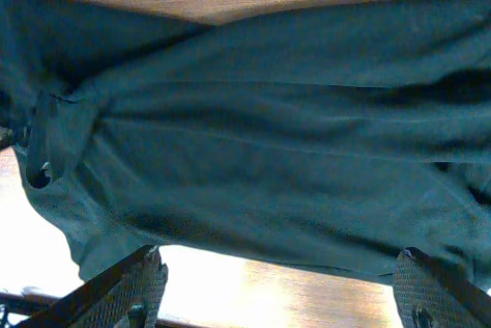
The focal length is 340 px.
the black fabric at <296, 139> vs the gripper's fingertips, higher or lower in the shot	higher
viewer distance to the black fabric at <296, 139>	32.2 cm
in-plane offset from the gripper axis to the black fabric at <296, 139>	right 1.6 cm, down 6.2 cm
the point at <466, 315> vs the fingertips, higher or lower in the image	lower
